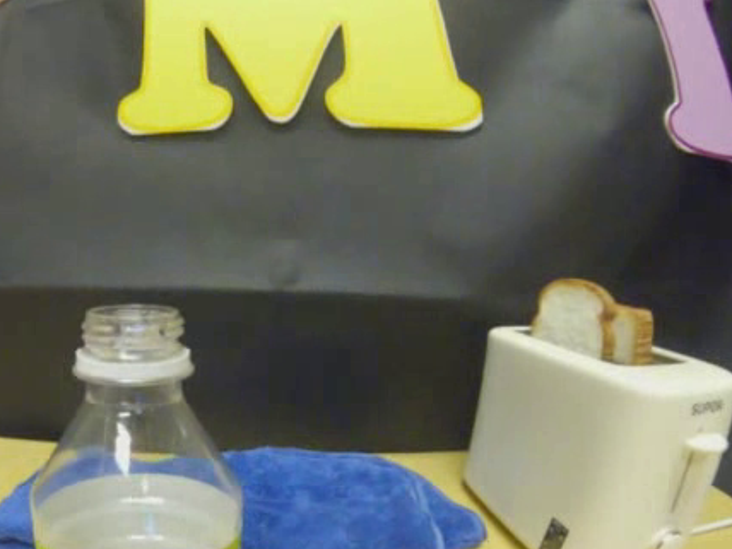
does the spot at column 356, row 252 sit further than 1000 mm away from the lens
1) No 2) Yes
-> 1
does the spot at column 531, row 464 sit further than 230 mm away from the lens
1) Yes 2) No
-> 1
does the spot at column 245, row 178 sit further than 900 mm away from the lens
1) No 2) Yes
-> 1
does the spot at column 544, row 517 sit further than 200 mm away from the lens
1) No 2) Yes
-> 2
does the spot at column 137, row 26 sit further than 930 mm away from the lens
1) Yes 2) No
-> 2
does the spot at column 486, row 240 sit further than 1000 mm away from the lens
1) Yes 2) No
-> 2
